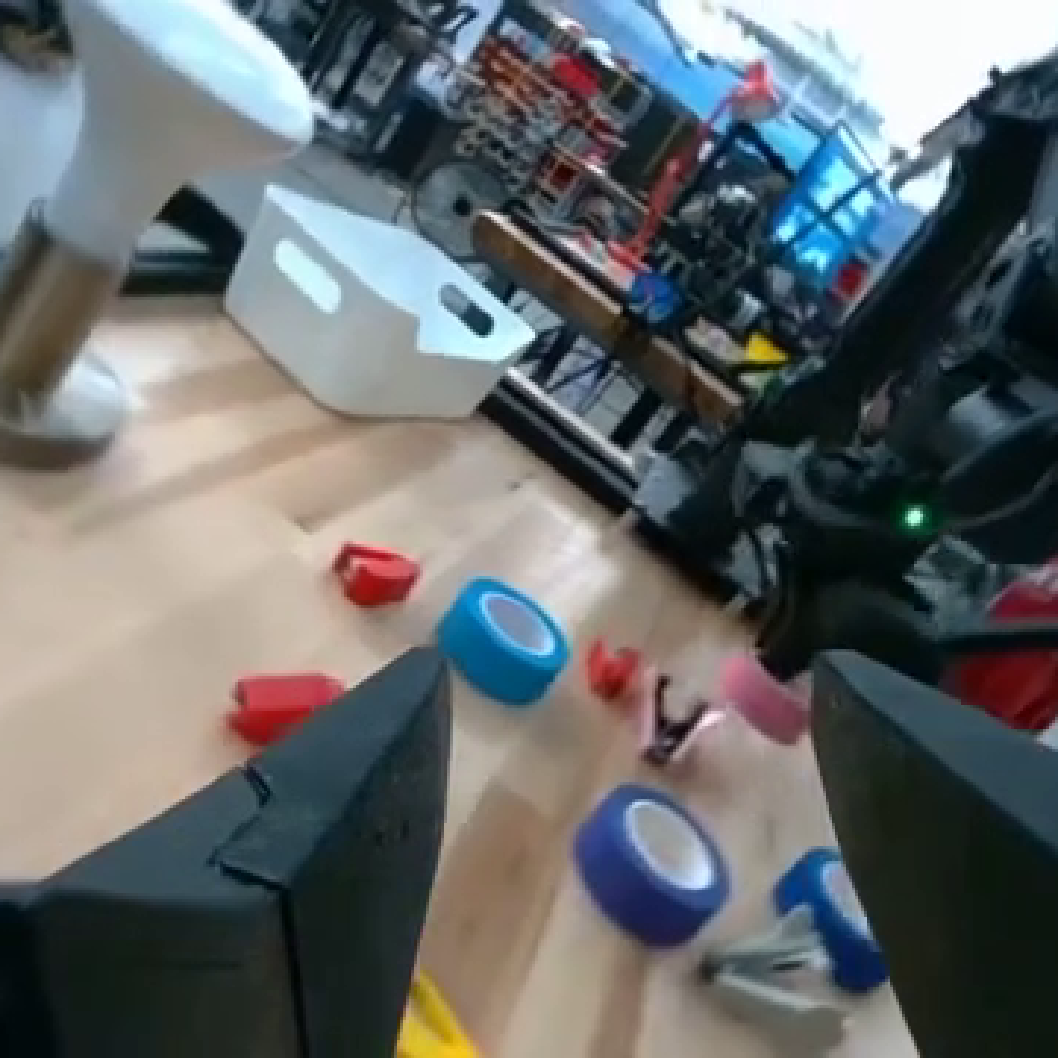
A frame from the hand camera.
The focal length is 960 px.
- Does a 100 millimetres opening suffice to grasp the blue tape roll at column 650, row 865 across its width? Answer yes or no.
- yes
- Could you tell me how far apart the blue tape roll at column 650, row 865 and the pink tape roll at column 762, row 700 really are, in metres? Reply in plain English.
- The straight-line distance between the blue tape roll at column 650, row 865 and the pink tape roll at column 762, row 700 is 0.184 metres.
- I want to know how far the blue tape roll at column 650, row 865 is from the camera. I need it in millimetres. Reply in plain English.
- The range from the camera to the blue tape roll at column 650, row 865 is 375 millimetres.
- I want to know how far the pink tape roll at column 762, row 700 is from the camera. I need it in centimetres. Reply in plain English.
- From the viewpoint of this photo, the pink tape roll at column 762, row 700 is 53.6 centimetres away.
